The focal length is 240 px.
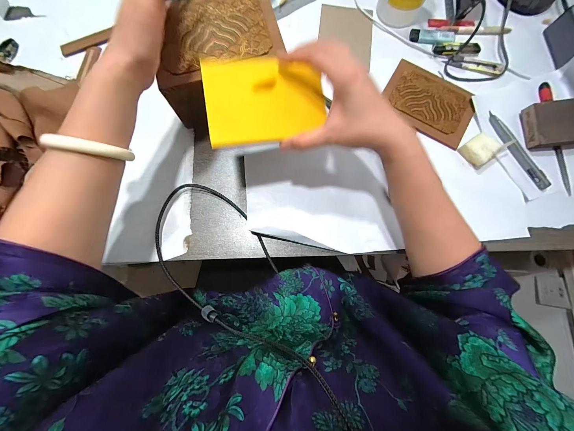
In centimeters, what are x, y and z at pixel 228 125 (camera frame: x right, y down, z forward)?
(-6.8, -10.5, 28.5)

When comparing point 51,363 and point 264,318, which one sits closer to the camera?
point 51,363

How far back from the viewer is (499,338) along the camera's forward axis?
234mm

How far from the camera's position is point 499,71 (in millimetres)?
451

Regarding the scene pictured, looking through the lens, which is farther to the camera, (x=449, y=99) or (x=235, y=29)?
(x=449, y=99)

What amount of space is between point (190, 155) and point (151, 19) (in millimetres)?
192

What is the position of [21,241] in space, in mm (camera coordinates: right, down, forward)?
(-239, 23, 220)

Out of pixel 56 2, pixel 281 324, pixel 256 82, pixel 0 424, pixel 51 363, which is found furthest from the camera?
pixel 56 2

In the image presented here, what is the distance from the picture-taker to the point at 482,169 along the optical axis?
1.363 feet

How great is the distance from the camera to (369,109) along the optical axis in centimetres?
25.5

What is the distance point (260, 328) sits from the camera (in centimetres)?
37.4

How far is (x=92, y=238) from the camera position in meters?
0.271

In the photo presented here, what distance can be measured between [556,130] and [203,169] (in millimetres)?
588

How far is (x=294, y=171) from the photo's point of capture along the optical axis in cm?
40.6

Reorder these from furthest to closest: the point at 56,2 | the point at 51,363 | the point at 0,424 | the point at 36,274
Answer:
the point at 56,2 > the point at 36,274 > the point at 51,363 > the point at 0,424

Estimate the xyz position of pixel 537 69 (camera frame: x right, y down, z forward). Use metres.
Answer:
(0.473, -0.276, 0.460)

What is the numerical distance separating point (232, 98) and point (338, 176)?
205 millimetres

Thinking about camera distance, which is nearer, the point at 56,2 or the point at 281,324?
the point at 281,324

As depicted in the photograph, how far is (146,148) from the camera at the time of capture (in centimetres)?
44.7

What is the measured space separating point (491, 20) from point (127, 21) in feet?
2.057

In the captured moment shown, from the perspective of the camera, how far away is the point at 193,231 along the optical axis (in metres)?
0.391

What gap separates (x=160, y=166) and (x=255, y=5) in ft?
0.916

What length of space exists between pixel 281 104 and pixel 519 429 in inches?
13.73
